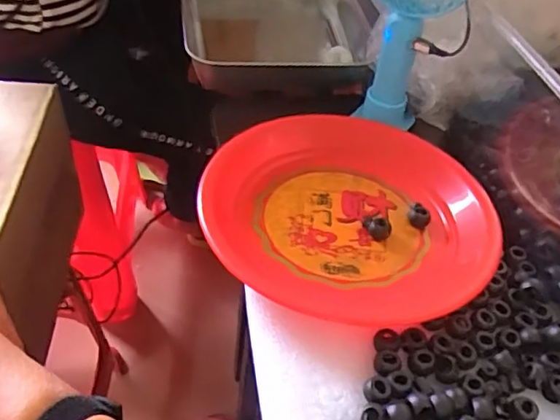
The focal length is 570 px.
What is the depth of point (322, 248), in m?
0.44
